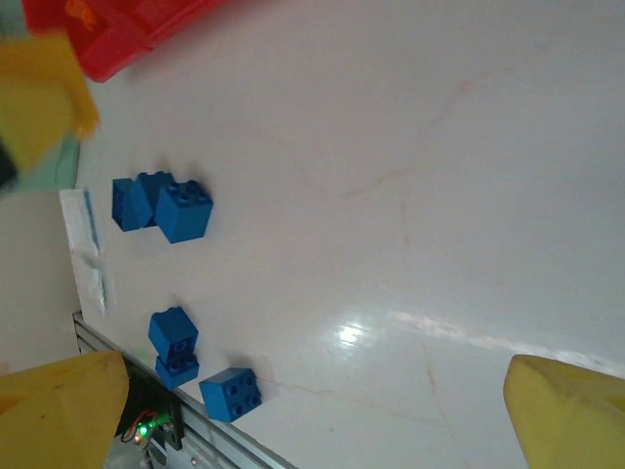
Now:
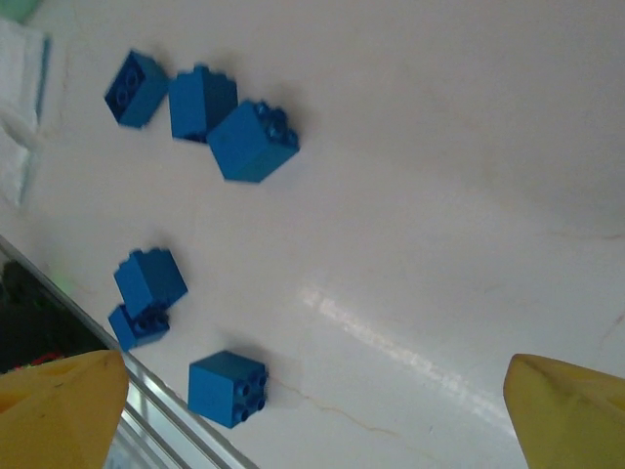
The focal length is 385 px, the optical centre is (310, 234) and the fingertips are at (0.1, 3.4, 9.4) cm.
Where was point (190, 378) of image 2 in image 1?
[202, 393]
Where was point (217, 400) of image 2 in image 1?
[217, 403]
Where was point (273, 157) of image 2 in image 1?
[195, 216]
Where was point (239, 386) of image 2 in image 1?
[227, 388]
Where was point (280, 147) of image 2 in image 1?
[195, 207]
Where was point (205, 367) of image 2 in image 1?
[208, 382]
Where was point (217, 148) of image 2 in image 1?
[161, 224]
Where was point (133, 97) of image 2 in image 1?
[123, 209]
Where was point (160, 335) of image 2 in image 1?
[195, 371]
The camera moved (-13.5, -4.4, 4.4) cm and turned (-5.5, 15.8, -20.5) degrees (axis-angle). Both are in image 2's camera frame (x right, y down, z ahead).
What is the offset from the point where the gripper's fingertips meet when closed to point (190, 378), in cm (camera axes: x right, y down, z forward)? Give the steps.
Same point in image 1: (202, 393)
Lens distortion: small
Corrected for the turn = (202, 393) rotated by (5.5, -15.8, 20.5) degrees = (31, 299)
Parallax in x = 31 - 190 = -159 px
Pixels from centre = 31 - 310 = -279 px
Depth = (focal length × move right - pixels from centre × move ahead) / parallax = (385 × (-13.5) - (-279) × 4.4) / (-159) = (-5197.5 - (-1227.6)) / (-159) = -3969.9 / (-159) = 25.0 cm
Right of the camera = (x - centre x) × depth / focal length = (190 - 310) × 25.0 / 385 = -7.8 cm
Down from the camera = (y - centre y) × depth / focal length = (378 - 234) × 25.0 / 385 = 9.4 cm
Offset = (right, down, depth) - fingertips = (-7.8, 9.4, 25.0) - (0.1, 3.4, 9.4) = (-7.9, 6.0, 15.6) cm
Would the fingertips close on that exact spot? no
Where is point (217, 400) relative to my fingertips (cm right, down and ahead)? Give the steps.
Same point in image 1: (217, 403)
Lens distortion: small
Corrected for the turn = (217, 403) rotated by (5.5, -15.8, 20.5) degrees = (46, 314)
Parallax in x = 46 - 217 = -171 px
Pixels from centre = 46 - 310 = -264 px
Depth = (focal length × move right - pixels from centre × move ahead) / parallax = (385 × (-13.5) - (-264) × 4.4) / (-171) = (-5197.5 - (-1161.6)) / (-171) = -4035.9 / (-171) = 23.6 cm
Right of the camera = (x - centre x) × depth / focal length = (217 - 310) × 23.6 / 385 = -5.7 cm
Down from the camera = (y - centre y) × depth / focal length = (400 - 234) × 23.6 / 385 = 10.2 cm
Offset = (right, down, depth) - fingertips = (-5.7, 10.2, 23.6) - (0.1, 3.4, 9.4) = (-5.8, 6.8, 14.2) cm
Would the fingertips close on that exact spot? no
